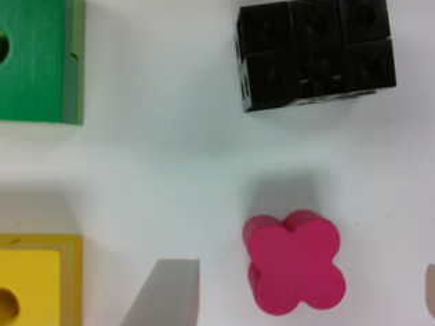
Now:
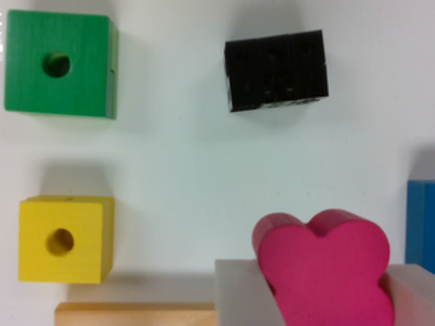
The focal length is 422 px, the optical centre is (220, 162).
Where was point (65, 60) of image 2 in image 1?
[4, 41]
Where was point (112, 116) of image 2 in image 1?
[76, 120]
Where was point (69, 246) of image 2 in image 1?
[19, 307]
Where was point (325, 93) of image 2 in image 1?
[392, 82]
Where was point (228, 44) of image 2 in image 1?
[244, 11]
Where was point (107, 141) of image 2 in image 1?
[70, 156]
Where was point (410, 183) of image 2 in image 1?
out of view
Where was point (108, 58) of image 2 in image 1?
[65, 35]
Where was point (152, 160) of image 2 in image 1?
[136, 182]
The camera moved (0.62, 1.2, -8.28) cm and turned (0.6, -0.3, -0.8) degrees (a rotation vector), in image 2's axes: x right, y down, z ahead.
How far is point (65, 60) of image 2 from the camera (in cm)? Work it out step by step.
Same point in image 1: (4, 41)
Lens distortion: small
Corrected for the turn = (4, 41) rotated by (-0.6, 0.3, 0.8) degrees = (9, 43)
Shift in x = 9 - 65 = -56 px
Pixels from centre = 9 - 220 = -211 px
Depth = (focal length * move right - pixels from centre * move ahead) / shift = (422 * 0.62 - (-211) * (-8.28)) / (-56) = (261.64 - 1747.08) / (-56) = -1485.44 / (-56) = 26.5 cm
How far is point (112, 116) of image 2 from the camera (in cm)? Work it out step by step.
Same point in image 1: (76, 120)
Lens distortion: small
Corrected for the turn = (76, 120) rotated by (-0.6, 0.3, 0.8) degrees = (79, 123)
Shift in x = 79 - 112 = -33 px
Pixels from centre = 79 - 220 = -141 px
Depth = (focal length * move right - pixels from centre * move ahead) / shift = (422 * 0.62 - (-141) * (-8.28)) / (-33) = (261.64 - 1167.48) / (-33) = -905.84 / (-33) = 27.4 cm
